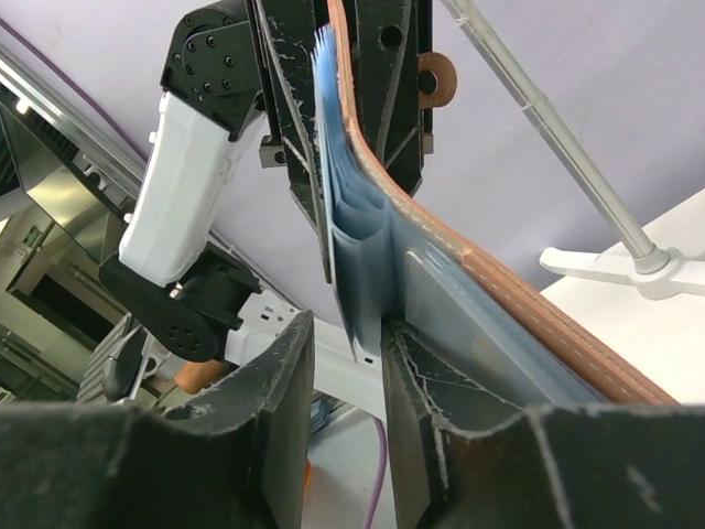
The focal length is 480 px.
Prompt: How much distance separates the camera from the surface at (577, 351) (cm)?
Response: 9.6 cm

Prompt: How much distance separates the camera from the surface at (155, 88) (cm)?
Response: 67.1 cm

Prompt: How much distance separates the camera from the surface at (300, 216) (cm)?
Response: 73.1 cm

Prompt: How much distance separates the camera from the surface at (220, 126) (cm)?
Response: 30.0 cm

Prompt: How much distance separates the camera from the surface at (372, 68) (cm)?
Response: 16.5 cm

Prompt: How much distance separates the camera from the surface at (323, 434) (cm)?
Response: 87.1 cm

